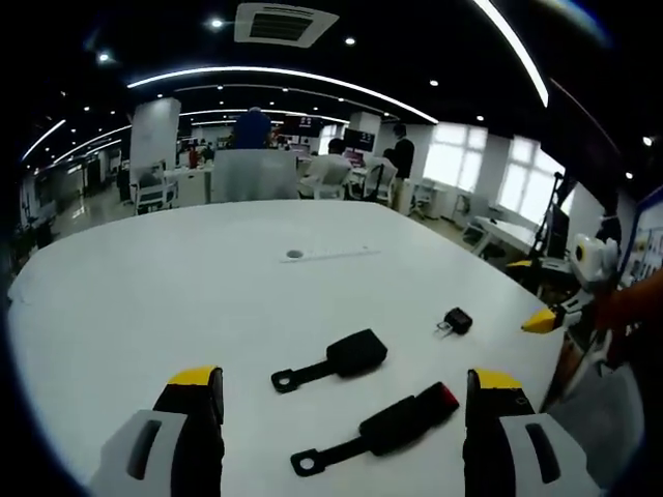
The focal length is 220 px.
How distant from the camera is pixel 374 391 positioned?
245mm

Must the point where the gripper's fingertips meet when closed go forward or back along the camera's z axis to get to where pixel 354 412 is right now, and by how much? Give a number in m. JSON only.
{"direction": "forward", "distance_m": 0.101}

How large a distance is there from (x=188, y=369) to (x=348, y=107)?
6.84 meters

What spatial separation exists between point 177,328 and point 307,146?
3.49 meters

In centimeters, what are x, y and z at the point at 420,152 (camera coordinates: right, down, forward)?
(200.1, -290.5, 489.8)

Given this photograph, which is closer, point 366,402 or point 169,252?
point 366,402

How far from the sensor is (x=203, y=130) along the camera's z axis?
4496 millimetres

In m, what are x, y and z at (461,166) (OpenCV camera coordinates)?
(2.620, -2.180, 3.979)

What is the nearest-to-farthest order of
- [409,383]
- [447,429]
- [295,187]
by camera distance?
[447,429] < [409,383] < [295,187]

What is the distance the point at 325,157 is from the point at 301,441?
2.61 metres

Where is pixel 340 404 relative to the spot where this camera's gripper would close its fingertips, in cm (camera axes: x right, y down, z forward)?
(-0.6, 10.8, 10.9)

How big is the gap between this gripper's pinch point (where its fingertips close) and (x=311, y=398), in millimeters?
156

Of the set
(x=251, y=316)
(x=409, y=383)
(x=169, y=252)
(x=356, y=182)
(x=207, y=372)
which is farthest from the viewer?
(x=356, y=182)

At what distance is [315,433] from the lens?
187 millimetres

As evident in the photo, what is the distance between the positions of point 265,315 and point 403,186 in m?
3.62

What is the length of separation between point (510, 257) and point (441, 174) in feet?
10.35

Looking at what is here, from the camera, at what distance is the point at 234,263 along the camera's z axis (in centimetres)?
45.5

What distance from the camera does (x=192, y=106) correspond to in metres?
3.69

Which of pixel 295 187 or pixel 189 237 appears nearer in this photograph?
pixel 189 237

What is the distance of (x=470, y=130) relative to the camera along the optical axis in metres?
3.57

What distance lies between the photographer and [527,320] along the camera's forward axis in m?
0.41

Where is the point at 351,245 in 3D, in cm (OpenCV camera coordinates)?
(2.6, -5.5, 63.3)

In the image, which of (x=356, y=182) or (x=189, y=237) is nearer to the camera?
(x=189, y=237)

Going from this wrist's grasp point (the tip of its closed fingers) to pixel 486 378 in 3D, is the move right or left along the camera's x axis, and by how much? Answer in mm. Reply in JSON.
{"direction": "right", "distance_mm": 63}

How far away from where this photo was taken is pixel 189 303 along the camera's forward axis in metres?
0.32

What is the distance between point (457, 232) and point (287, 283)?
3840mm

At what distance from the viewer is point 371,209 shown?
106.8 centimetres
